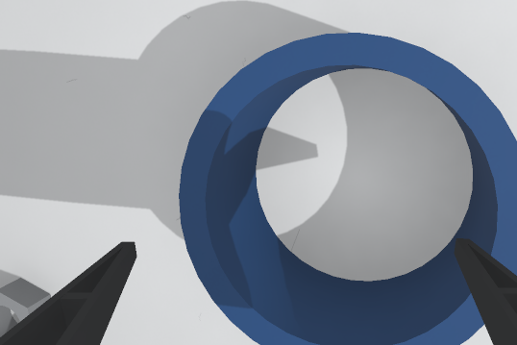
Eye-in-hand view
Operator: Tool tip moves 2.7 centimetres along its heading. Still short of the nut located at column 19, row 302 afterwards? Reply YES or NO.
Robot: YES
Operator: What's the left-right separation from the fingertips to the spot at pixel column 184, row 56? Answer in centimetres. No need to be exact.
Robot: left 4 centimetres
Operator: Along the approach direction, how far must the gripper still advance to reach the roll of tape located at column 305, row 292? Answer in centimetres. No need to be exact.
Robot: 3 centimetres
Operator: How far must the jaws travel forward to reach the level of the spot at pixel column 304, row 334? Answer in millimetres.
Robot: 7 millimetres
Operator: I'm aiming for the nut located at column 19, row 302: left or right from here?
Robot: left
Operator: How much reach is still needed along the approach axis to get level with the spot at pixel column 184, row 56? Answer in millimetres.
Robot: 80 millimetres
